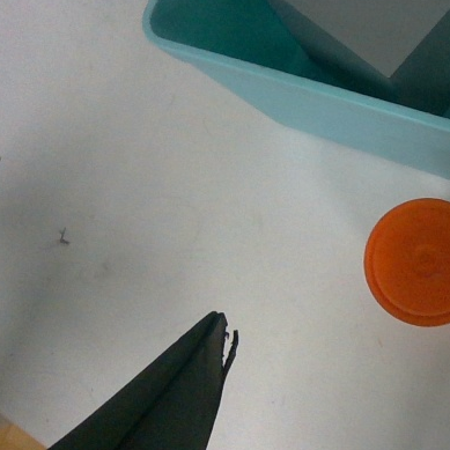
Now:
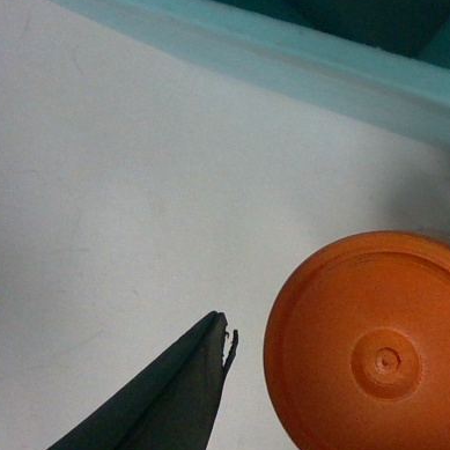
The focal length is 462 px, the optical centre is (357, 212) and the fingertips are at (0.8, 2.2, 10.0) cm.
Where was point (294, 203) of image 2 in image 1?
[352, 216]
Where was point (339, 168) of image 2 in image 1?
[382, 193]
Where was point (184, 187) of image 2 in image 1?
[277, 207]
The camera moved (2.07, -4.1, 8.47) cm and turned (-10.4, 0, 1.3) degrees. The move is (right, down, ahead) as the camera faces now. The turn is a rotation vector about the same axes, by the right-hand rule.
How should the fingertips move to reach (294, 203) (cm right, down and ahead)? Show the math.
In image 1: (352, 216)
Lens distortion: small
With the camera's turn undone = (352, 216) rotated by (10.4, 0, -1.3) degrees = (351, 131)
Shift in y = 131 − 203 = -72 px
Pixels from centre = 131 − 212 = -81 px
Depth = (focal length × move down − pixels from centre × move ahead) / shift = (462 × (-4.1) − (-81) × 8.47) / (-72) = (-1894.2 − (-686.07)) / (-72) = -1208.13 / (-72) = 16.8 cm
Right of the camera = (x − centre x) × depth / focal length = (294 − 357) × 16.8 / 462 = -2.3 cm
Down from the camera = (y − centre y) × depth / focal length = (203 − 212) × 16.8 / 462 = -0.3 cm
From the fingertips = (right, down, depth) − fingertips = (-2.3, -0.3, 16.8) − (0.8, 2.2, 10.0) = (-3.1, -2.5, 6.8) cm
If I closed now, would that point be between the fingertips? no
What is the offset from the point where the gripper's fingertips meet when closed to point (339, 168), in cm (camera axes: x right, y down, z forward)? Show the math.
In image 1: (382, 193)
Lens distortion: small
With the camera's turn undone = (382, 193) rotated by (10.4, 0, -1.3) degrees = (381, 107)
Shift in y = 107 − 168 = -61 px
Pixels from centre = 107 − 212 = -105 px
Depth = (focal length × move down − pixels from centre × move ahead) / shift = (462 × (-4.1) − (-105) × 8.47) / (-61) = (-1894.2 − (-889.35)) / (-61) = -1004.85 / (-61) = 16.5 cm
Right of the camera = (x − centre x) × depth / focal length = (339 − 357) × 16.5 / 462 = -0.6 cm
Down from the camera = (y − centre y) × depth / focal length = (168 − 212) × 16.5 / 462 = -1.6 cm
From the fingertips = (right, down, depth) − fingertips = (-0.6, -1.6, 16.5) − (0.8, 2.2, 10.0) = (-1.4, -3.8, 6.5) cm
If I closed now, would that point be between the fingertips? no
